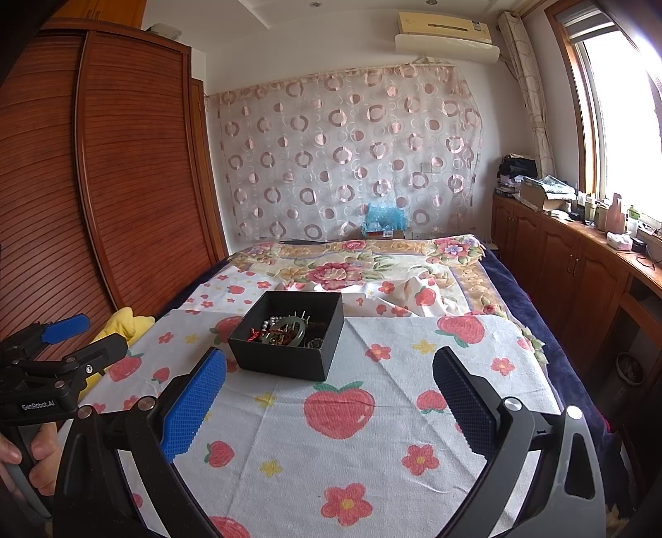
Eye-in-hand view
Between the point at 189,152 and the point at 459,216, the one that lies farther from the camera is the point at 459,216.
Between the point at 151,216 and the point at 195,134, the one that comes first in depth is the point at 151,216.
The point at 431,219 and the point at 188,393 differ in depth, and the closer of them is the point at 188,393.
